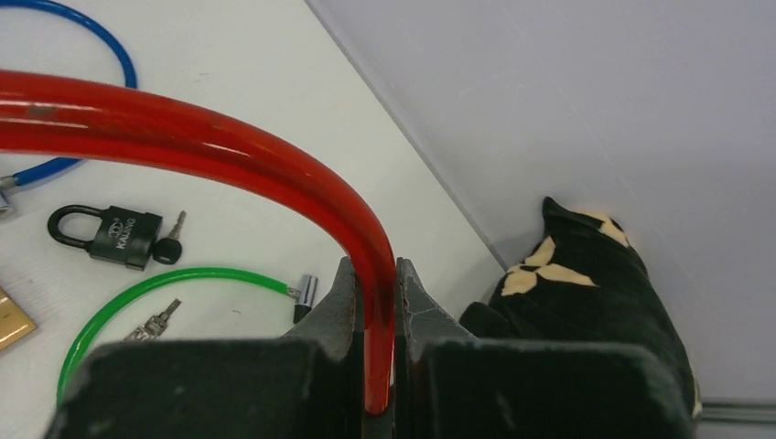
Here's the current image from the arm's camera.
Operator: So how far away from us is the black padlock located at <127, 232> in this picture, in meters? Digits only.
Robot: 0.379
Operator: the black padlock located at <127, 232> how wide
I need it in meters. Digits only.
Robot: 0.048
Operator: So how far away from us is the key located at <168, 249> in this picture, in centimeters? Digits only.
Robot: 41.1
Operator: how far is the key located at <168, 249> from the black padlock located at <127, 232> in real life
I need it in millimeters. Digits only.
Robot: 43
